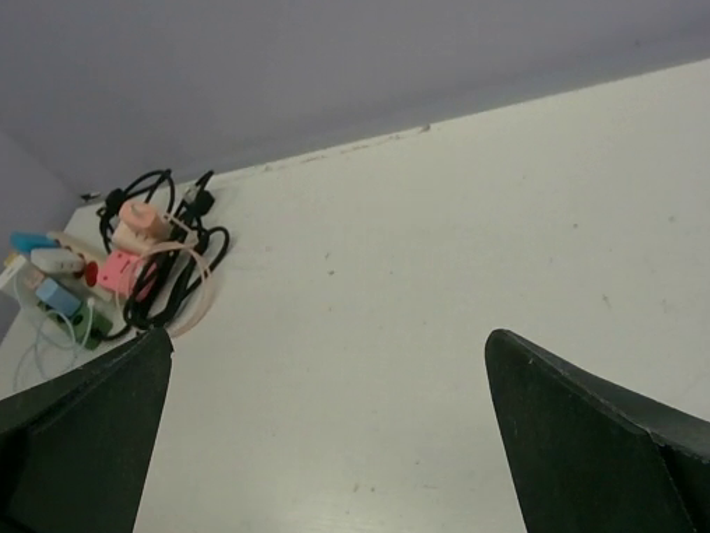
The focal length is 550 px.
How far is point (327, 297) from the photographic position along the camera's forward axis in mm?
582

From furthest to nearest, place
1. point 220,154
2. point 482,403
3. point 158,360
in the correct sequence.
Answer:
point 220,154 > point 482,403 > point 158,360

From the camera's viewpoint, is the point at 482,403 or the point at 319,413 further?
the point at 319,413

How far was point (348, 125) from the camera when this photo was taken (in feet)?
2.45

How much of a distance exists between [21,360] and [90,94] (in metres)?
0.40

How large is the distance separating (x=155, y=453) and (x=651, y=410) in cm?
56.0

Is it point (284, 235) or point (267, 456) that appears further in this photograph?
point (284, 235)

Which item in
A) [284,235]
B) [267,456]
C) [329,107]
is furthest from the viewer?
[329,107]

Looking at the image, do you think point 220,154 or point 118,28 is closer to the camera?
point 118,28

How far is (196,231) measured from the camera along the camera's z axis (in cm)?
70.7

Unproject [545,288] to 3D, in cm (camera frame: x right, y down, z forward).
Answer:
(16.5, 1.9, 48.1)

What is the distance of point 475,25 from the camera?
603mm

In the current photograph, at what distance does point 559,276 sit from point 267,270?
32.6cm

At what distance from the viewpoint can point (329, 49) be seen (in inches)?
25.88

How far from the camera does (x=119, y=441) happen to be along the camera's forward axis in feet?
0.37

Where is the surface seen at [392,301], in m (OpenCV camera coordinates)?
(0.036, 0.034, 0.543)

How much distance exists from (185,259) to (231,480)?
0.31 metres

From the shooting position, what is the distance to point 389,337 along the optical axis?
51.9 centimetres

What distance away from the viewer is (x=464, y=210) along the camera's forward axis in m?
0.57

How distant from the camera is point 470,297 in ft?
1.67

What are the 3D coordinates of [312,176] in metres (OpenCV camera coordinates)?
(-0.056, -0.116, 0.714)

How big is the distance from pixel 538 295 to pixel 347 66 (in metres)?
0.37

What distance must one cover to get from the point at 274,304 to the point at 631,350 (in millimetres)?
353
